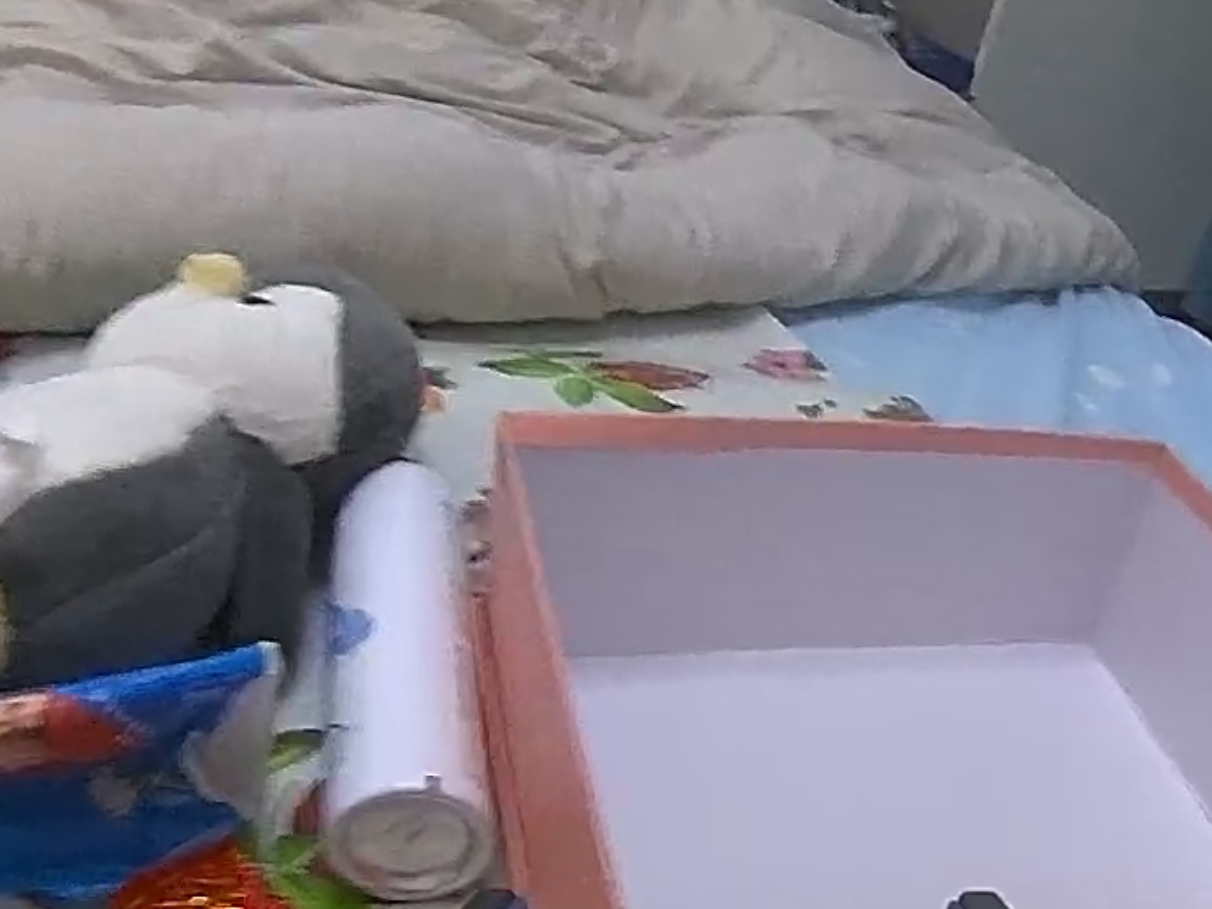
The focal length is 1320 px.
Tell me how wide the white roll seen at (406, 801) is. (Unit: m) Roughly is fine. Just the number.
0.05
Is the white roll seen at (406, 801) or the pink box the nearer one?
white roll
How far would I have to move to get from the pink box seen at (795, 681) to the white roll seen at (406, 801) in a straight line (m)? Roughly is fine. Just the number.
0.21
